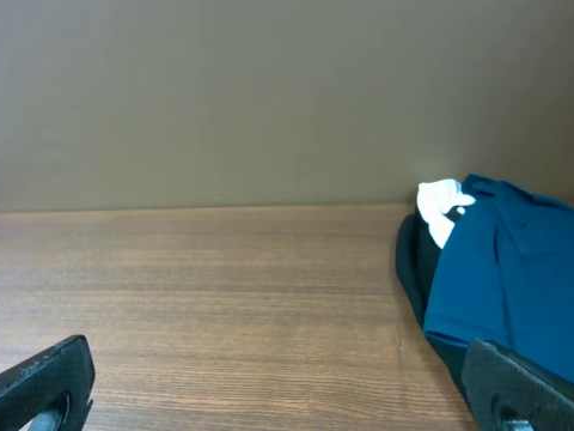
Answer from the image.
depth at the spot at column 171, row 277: 46.9 cm
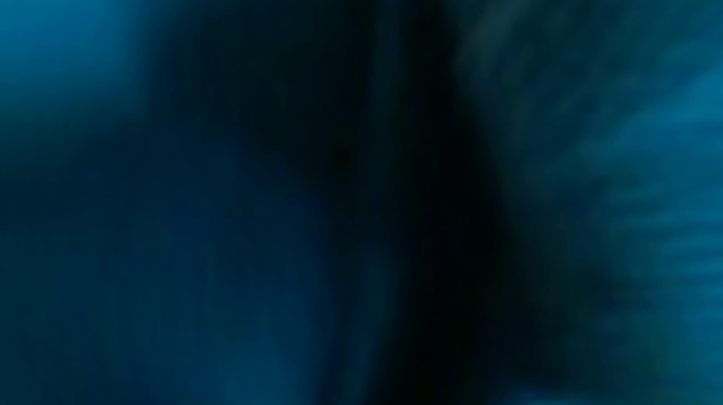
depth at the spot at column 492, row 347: 9.3 cm
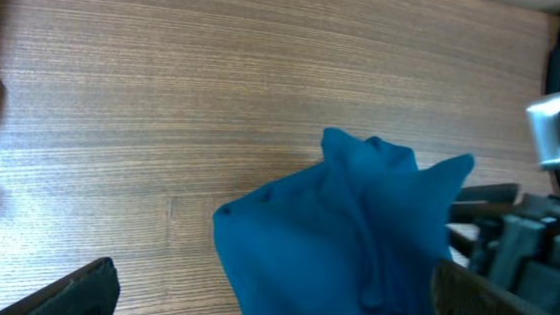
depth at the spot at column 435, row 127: 38.7 cm
